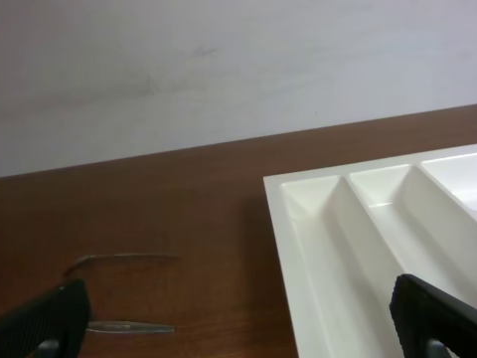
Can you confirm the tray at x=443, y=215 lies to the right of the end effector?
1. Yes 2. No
1. Yes
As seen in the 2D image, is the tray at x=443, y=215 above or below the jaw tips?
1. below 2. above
2. above
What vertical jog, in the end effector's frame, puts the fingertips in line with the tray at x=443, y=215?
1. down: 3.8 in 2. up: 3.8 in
1. down: 3.8 in
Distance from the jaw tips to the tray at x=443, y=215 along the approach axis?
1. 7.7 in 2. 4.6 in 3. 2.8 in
1. 7.7 in
